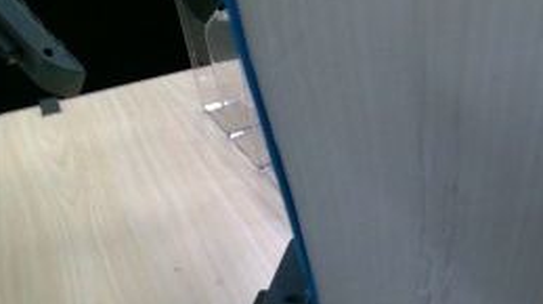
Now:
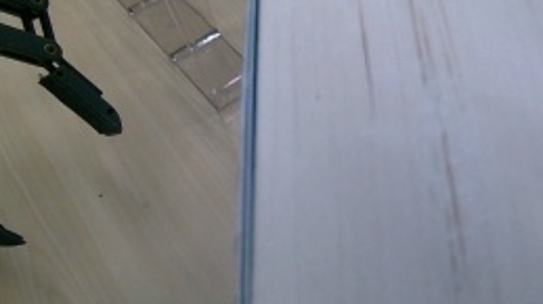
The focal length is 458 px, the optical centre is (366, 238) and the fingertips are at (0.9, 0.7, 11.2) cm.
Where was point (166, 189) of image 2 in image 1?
[241, 271]
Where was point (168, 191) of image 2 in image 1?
[243, 273]
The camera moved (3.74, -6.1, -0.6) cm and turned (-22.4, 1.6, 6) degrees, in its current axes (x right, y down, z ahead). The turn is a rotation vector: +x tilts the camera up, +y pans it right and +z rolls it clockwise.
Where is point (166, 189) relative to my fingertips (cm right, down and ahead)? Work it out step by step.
In image 1: (241, 271)
Lens distortion: small
With the camera's turn undone = (241, 271) rotated by (22.4, -1.6, -6) degrees = (216, 101)
Disparity in y = 101 - 189 = -88 px
Pixels from centre = 101 - 238 = -137 px
Depth = (focal length * move down - pixels from centre * move ahead) / disparity = (458 * (-6.1) - (-137) * (-0.6)) / (-88) = (-2793.8 - 82.2) / (-88) = -2876 / (-88) = 32.7 cm
Right of the camera = (x - centre x) * depth / focal length = (166 - 366) * 32.7 / 458 = -14.3 cm
Down from the camera = (y - centre y) * depth / focal length = (189 - 238) * 32.7 / 458 = -3.5 cm
From the fingertips = (right, down, depth) - fingertips = (-14.3, -3.5, 32.7) - (0.9, 0.7, 11.2) = (-15.2, -4.2, 21.5) cm
Would closing now pinch that exact spot? no
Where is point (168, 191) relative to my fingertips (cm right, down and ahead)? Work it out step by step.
In image 1: (243, 273)
Lens distortion: small
With the camera's turn undone = (243, 273) rotated by (22.4, -1.6, -6) degrees = (218, 103)
Disparity in y = 103 - 191 = -88 px
Pixels from centre = 103 - 238 = -135 px
Depth = (focal length * move down - pixels from centre * move ahead) / disparity = (458 * (-6.1) - (-135) * (-0.6)) / (-88) = (-2793.8 - 81) / (-88) = -2874.8 / (-88) = 32.7 cm
Right of the camera = (x - centre x) * depth / focal length = (168 - 366) * 32.7 / 458 = -14.1 cm
Down from the camera = (y - centre y) * depth / focal length = (191 - 238) * 32.7 / 458 = -3.4 cm
From the fingertips = (right, down, depth) - fingertips = (-14.1, -3.4, 32.7) - (0.9, 0.7, 11.2) = (-15.0, -4.1, 21.5) cm
Would closing now pinch that exact spot? no
